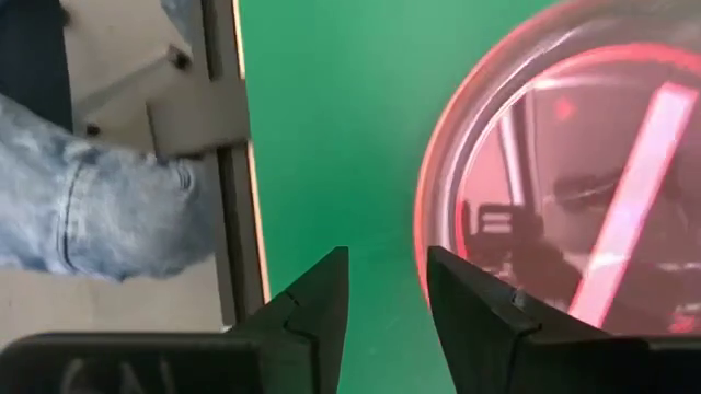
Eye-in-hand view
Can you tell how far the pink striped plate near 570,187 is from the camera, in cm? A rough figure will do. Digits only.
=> 14
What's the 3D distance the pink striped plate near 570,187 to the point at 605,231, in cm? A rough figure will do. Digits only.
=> 2
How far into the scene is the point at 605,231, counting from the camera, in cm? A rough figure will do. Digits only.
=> 14
